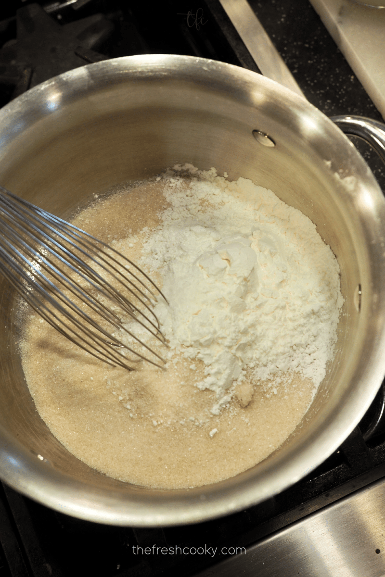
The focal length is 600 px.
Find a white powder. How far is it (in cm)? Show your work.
Pixel: (243, 282)
Opposite edges: (177, 166), (315, 386)
Size in pixels = √((315 - 177)² + (386 - 166)²) = 260 px
True size ≈ 15.0 cm
Distance from the camera = focal length · true size / size in pixels = 600 · 15.0 / 260 = 34.6 cm
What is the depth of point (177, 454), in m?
0.331
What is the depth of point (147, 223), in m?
0.387
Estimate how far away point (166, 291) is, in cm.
35.9
